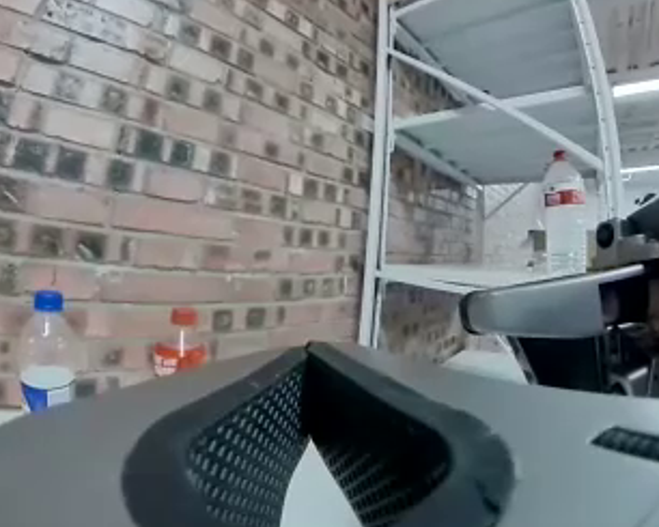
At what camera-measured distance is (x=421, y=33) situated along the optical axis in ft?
3.195

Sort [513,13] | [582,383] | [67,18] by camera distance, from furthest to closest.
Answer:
[513,13] > [67,18] > [582,383]

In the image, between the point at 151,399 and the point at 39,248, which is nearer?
the point at 151,399

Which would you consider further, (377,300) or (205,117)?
(377,300)

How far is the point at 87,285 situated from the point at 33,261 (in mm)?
91

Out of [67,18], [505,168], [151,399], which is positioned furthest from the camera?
[505,168]

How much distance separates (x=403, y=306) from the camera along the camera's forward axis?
1.165m

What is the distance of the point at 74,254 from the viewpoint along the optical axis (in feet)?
1.415

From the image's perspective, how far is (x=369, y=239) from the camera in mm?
905

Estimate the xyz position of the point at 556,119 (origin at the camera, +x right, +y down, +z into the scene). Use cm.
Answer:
(60.0, -33.9, 69.7)

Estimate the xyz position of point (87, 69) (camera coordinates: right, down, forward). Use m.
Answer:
(-0.396, -0.290, 0.382)

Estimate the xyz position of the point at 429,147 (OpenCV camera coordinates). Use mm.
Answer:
(364, -401, 1085)

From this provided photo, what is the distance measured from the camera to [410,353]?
1.237 meters

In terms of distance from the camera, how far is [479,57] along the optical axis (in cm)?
107.9

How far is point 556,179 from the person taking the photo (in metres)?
0.756

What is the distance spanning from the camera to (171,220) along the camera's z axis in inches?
21.25

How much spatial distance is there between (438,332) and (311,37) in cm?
123.7

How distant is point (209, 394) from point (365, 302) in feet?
2.786

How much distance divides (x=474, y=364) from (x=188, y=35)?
1.526m

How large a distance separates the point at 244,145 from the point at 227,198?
121mm

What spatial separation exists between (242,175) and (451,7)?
2.892ft

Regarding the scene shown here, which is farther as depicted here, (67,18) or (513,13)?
(513,13)

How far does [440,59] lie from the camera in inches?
44.60
